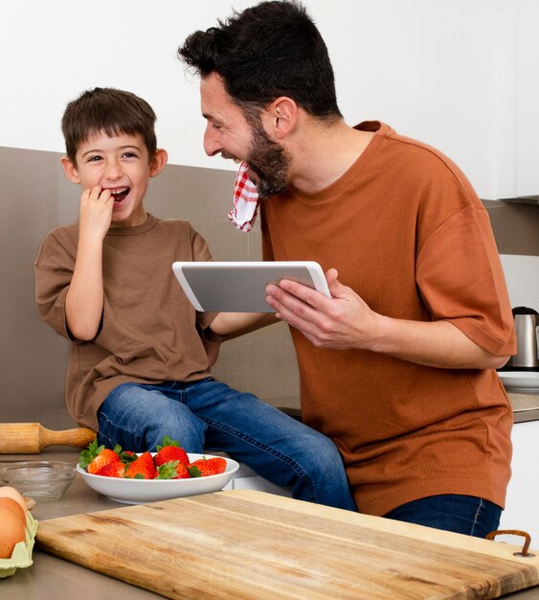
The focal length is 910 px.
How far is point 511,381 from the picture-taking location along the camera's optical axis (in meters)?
2.45

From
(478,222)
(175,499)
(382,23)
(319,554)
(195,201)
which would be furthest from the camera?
(382,23)

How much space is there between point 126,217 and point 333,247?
0.44 meters

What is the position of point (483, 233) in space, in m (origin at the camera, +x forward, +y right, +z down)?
(1.36, 0.32, -0.10)

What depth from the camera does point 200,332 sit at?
1.76m

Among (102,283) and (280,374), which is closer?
(102,283)

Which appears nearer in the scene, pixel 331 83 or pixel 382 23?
pixel 331 83

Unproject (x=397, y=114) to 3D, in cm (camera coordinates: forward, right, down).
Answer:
(254, 36, -52)

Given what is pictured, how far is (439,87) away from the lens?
266 centimetres

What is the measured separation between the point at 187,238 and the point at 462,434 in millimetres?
705

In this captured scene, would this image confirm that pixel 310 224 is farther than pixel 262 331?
No

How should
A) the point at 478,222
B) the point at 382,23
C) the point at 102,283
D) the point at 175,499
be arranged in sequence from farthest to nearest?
the point at 382,23, the point at 102,283, the point at 478,222, the point at 175,499

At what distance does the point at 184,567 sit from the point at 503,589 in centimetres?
27

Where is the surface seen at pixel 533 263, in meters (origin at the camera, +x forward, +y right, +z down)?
(2.96, 0.86, -0.12)

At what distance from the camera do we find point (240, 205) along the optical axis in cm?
169

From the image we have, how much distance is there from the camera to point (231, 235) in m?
2.15

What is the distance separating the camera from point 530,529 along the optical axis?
207cm

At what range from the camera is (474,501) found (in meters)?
1.33

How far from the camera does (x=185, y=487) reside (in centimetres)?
116

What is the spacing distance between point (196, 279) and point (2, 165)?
640 mm

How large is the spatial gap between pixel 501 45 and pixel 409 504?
1882 mm

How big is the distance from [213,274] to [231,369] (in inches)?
32.6

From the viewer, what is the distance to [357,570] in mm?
782
